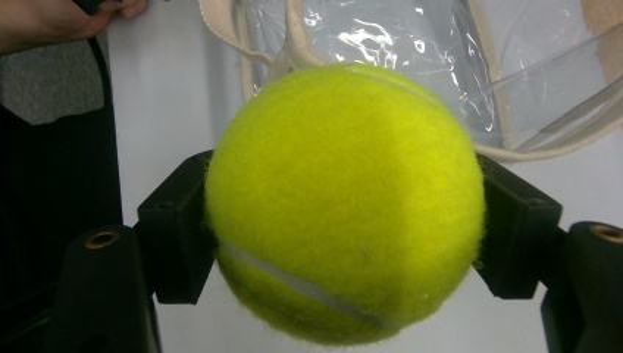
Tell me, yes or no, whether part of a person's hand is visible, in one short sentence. Yes, part of a hand is visible in the top left corner.
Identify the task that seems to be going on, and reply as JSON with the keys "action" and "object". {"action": "gripping", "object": "tennis ball"}
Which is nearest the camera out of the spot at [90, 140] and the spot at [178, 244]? spot at [178, 244]
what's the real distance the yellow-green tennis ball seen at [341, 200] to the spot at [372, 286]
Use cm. 1.8
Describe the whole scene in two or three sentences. A black gripper holds a fuzzy yellow-green tennis ball above a white surface. Behind it lies a clear plastic bag with cream-coloured trim and straps. Part of a person's hand shows in the top left corner, with a dark area below it.
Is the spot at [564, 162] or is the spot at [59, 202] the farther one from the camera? spot at [59, 202]
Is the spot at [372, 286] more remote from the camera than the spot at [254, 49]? No.
